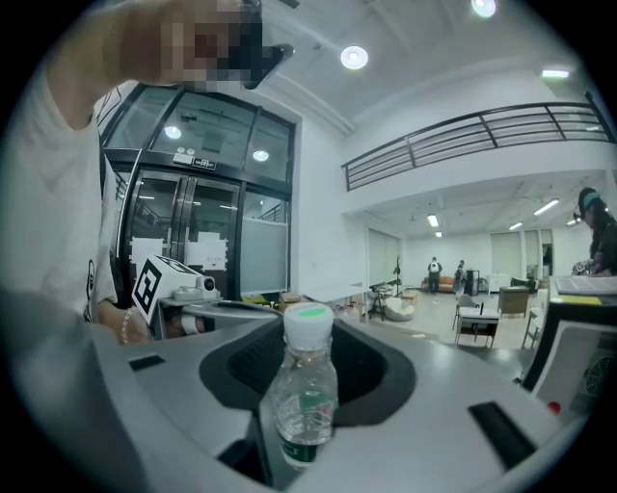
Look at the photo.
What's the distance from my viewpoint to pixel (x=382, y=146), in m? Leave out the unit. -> 2.626
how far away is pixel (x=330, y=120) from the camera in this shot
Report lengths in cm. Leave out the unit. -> 310.1
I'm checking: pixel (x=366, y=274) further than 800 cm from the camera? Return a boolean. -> False
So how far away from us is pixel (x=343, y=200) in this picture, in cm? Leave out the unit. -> 325.1
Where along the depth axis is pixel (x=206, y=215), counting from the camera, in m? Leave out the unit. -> 1.808
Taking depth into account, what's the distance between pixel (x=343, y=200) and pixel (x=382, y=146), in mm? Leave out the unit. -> 1523
